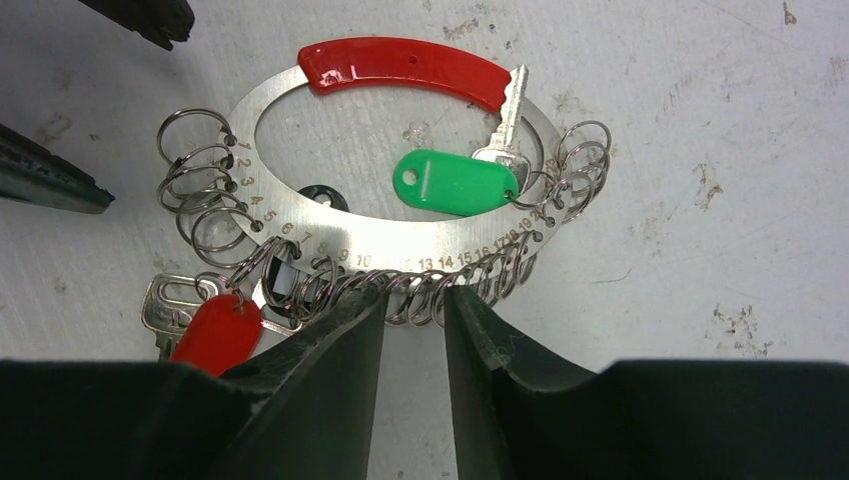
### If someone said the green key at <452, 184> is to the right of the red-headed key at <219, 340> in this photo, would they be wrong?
no

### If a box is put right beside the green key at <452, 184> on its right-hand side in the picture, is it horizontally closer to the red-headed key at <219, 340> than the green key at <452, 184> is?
no

